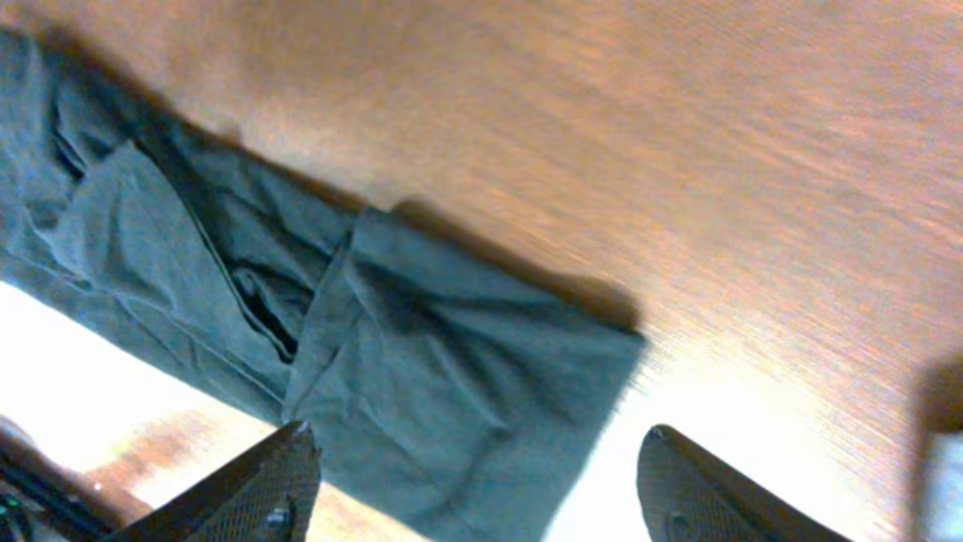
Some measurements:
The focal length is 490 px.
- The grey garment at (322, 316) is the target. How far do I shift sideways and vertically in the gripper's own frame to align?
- 103 millimetres left, 91 millimetres down.
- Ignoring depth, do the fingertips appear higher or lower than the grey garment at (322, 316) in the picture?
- Lower.
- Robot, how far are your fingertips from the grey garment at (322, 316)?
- 249 millimetres.
